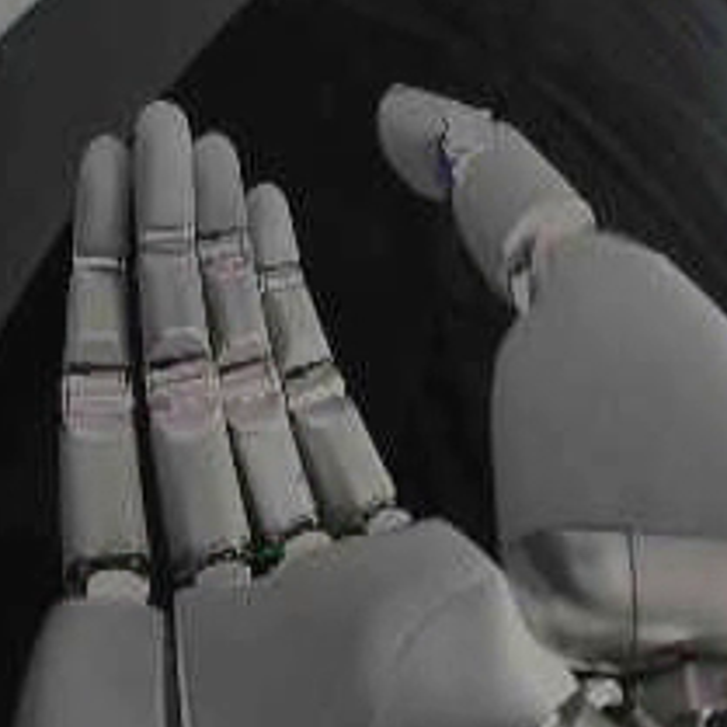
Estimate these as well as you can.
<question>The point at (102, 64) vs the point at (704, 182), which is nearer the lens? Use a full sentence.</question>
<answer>Of the point at (102, 64) and the point at (704, 182), the lower depth value goes to the point at (102, 64).</answer>
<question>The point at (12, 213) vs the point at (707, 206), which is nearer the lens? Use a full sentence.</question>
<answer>Of the point at (12, 213) and the point at (707, 206), the lower depth value goes to the point at (12, 213).</answer>
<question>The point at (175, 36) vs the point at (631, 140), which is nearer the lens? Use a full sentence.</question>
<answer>Of the point at (175, 36) and the point at (631, 140), the lower depth value goes to the point at (175, 36).</answer>
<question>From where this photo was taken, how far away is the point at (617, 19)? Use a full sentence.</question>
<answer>The point at (617, 19) has a depth from the camera of 48.6 inches.</answer>
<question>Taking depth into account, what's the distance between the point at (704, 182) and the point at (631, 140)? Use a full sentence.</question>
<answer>As the crow flies, the point at (704, 182) to the point at (631, 140) is 14.7 inches.</answer>
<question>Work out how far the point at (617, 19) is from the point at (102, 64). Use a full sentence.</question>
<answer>As the crow flies, the point at (617, 19) to the point at (102, 64) is 64.9 inches.</answer>
